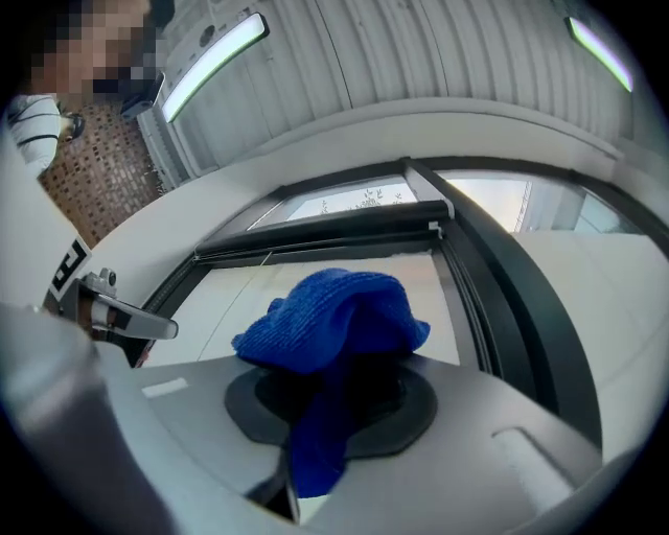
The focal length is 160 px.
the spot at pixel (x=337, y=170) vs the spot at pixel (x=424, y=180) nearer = the spot at pixel (x=424, y=180)
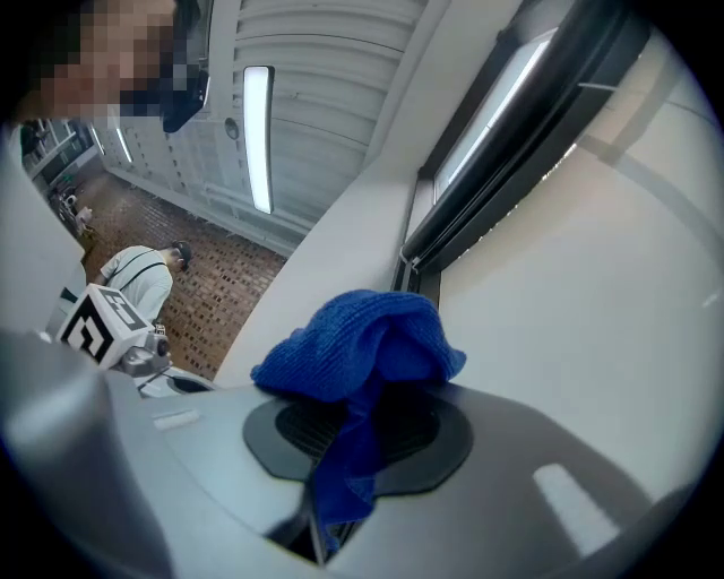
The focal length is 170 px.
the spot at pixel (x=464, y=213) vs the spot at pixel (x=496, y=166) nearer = the spot at pixel (x=496, y=166)
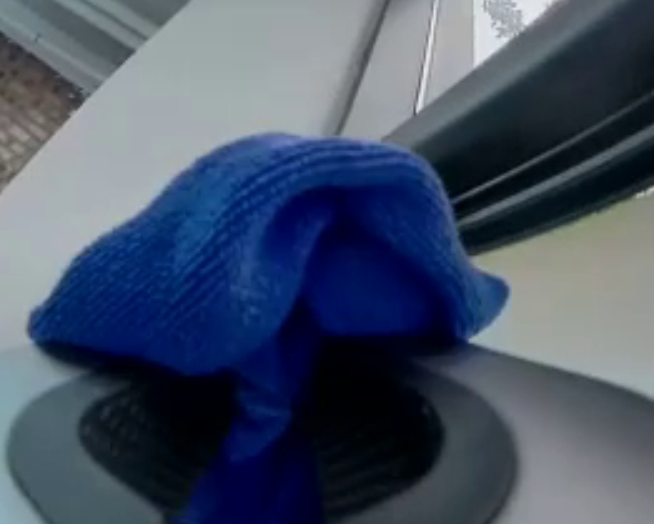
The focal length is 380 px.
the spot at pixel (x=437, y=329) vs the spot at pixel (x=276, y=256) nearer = the spot at pixel (x=276, y=256)
